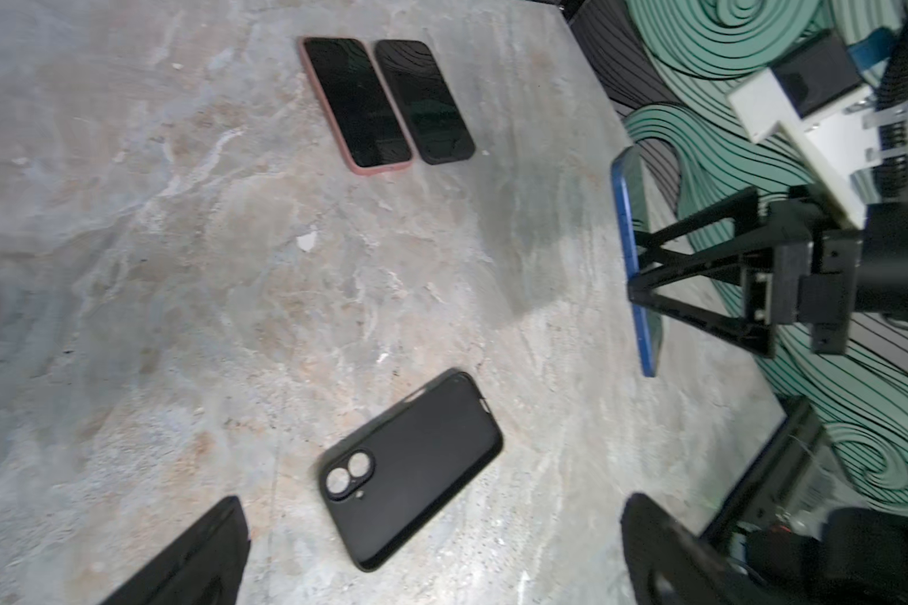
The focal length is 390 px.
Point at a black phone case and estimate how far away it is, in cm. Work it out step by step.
Pixel: (430, 442)
Endpoints: (334, 521), (491, 413)
Size in pixels = sqrt((491 - 334)**2 + (521 - 413)**2) = 191 px
Real size ~ 14.9 cm
Depth = focal length * real size / size in pixels = 390 * 14.9 / 191 = 30.4 cm
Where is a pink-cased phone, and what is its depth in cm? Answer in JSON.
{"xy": [338, 135], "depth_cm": 37.4}
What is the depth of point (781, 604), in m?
0.352
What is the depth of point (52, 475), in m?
0.218
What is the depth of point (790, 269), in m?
0.194
